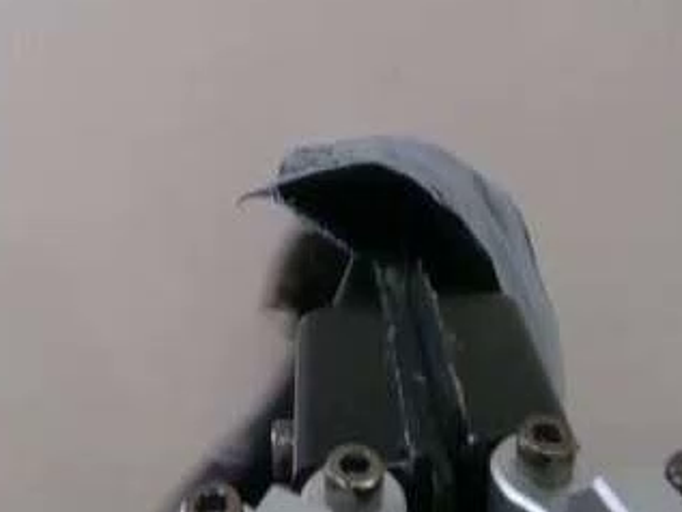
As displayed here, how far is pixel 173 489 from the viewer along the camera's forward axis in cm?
58.8

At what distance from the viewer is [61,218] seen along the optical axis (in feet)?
2.072

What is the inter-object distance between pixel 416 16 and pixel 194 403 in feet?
0.961

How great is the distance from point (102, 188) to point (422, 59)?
30.6cm

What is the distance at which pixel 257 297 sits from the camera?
1.749 ft

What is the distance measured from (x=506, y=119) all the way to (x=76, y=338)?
419 millimetres

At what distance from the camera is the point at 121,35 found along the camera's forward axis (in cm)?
58.1

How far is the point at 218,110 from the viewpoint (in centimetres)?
53.7

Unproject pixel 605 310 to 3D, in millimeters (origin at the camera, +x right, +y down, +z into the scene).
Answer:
(155, 24, 414)

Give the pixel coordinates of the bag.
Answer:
(405,194)

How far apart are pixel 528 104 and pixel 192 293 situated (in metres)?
0.287

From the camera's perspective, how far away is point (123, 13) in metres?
0.578

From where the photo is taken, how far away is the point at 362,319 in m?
0.126

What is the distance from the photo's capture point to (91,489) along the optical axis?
64.1 cm

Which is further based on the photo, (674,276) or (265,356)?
(265,356)

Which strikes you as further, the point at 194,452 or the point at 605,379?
the point at 194,452

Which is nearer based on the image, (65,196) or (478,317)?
(478,317)

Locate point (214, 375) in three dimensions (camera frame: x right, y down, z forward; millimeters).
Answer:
(-104, 73, 559)
